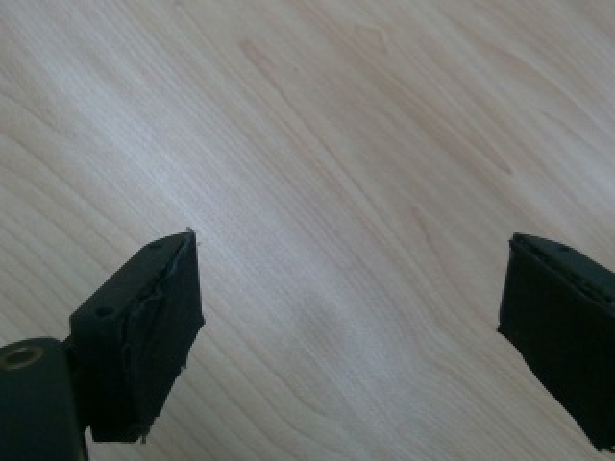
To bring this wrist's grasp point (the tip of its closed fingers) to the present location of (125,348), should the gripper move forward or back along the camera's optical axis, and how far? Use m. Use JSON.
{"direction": "back", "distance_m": 0.046}

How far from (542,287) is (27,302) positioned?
0.172 meters

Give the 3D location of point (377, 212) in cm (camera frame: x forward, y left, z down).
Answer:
(19.8, -3.3, -0.9)

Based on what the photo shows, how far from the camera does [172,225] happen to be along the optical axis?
176 mm

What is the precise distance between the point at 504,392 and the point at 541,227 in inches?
3.40

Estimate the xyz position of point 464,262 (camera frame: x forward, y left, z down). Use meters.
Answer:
(0.201, -0.076, 0.015)

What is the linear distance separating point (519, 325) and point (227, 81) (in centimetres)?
16.4

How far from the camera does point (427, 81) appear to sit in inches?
8.76

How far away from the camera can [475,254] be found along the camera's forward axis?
0.204 meters

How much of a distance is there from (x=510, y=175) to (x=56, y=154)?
0.710 ft

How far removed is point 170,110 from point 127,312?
0.464ft

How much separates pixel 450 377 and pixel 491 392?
2.1cm

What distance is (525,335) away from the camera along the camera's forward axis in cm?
8.8

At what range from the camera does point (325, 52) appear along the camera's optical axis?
21.3cm

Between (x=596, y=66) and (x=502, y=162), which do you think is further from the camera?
(x=596, y=66)

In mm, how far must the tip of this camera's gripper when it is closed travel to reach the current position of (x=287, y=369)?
80

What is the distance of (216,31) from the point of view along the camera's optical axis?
20.3cm

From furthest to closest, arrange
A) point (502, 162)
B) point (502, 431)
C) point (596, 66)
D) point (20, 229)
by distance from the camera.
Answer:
1. point (596, 66)
2. point (502, 162)
3. point (502, 431)
4. point (20, 229)

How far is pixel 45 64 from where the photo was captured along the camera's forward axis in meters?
0.181

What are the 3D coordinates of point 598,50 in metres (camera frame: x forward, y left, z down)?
(0.257, -0.182, -0.113)

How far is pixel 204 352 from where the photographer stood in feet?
0.549

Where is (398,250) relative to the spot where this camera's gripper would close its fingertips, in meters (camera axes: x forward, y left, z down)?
(0.083, -0.032, 0.001)

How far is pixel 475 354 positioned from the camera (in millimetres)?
191

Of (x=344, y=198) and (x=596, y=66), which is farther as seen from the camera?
(x=596, y=66)

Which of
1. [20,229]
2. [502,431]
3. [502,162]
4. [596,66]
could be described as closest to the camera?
[20,229]

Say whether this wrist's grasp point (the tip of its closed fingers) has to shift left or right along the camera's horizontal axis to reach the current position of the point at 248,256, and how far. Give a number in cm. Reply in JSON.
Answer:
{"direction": "left", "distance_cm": 3.6}

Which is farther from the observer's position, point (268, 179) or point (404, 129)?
point (404, 129)
